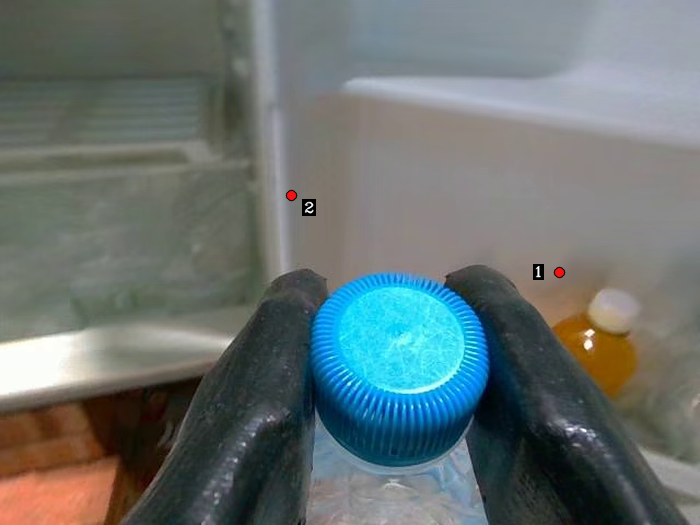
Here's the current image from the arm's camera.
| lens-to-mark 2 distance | 273 millimetres. |
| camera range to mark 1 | 306 millimetres. |
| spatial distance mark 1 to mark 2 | 194 millimetres. |
